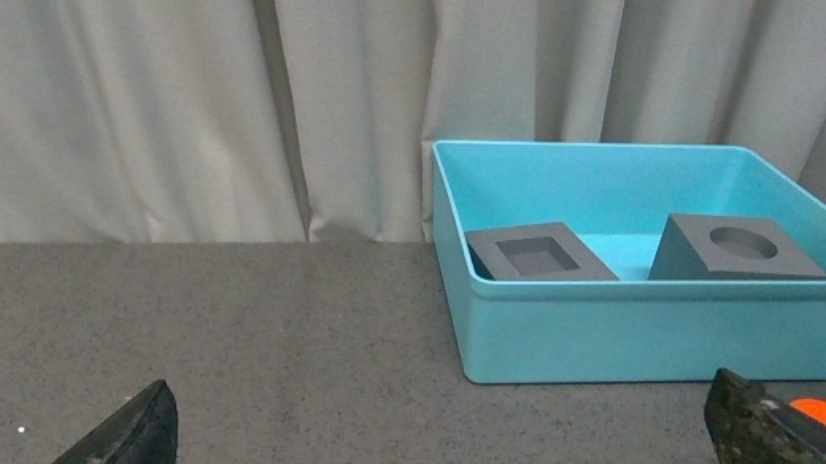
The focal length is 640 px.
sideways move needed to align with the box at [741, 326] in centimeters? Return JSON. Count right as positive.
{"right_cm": 25.3}
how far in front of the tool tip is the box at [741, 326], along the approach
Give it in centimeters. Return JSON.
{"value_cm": 29.4}
